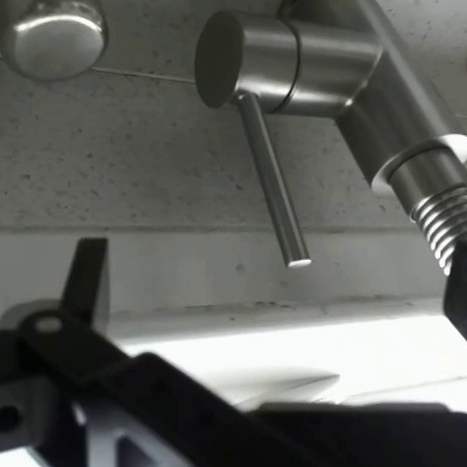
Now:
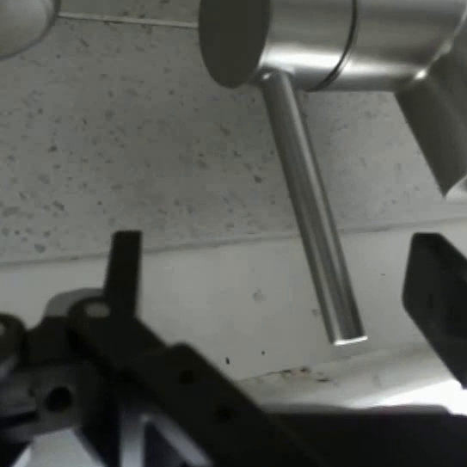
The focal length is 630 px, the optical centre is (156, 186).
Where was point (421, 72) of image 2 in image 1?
[349, 101]
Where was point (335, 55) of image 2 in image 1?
[287, 85]
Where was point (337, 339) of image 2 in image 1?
[290, 261]
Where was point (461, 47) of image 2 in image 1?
[374, 83]
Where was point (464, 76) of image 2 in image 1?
[378, 102]
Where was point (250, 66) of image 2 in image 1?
[229, 90]
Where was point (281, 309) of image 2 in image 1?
[258, 278]
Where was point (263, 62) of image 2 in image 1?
[238, 87]
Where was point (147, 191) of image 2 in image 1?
[157, 188]
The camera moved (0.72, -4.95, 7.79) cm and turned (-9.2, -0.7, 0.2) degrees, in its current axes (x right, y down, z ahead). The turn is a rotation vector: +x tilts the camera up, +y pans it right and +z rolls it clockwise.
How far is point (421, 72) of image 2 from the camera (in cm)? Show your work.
Same point in image 1: (349, 101)
Lens distortion: small
Corrected for the turn = (349, 101) rotated by (9.2, 0.7, -0.2) degrees = (364, -7)
Disparity in y = -7 − 72 = -79 px
Pixels from centre = -7 − 186 = -193 px
Depth = (focal length × move down − pixels from centre × move ahead) ÷ disparity = (630 × (-4.95) − (-193) × 7.79) ÷ (-79) = (-3118.5 − (-1503.47)) ÷ (-79) = -1615.03 ÷ (-79) = 20.4 cm
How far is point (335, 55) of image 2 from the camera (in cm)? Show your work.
Same point in image 1: (287, 85)
Lens distortion: small
Corrected for the turn = (287, 85) rotated by (9.2, 0.7, -0.2) degrees = (300, -23)
Disparity in y = -23 − 55 = -78 px
Pixels from centre = -23 − 186 = -209 px
Depth = (focal length × move down − pixels from centre × move ahead) ÷ disparity = (630 × (-4.95) − (-209) × 7.79) ÷ (-78) = (-3118.5 − (-1628.11)) ÷ (-78) = -1490.39 ÷ (-78) = 19.1 cm
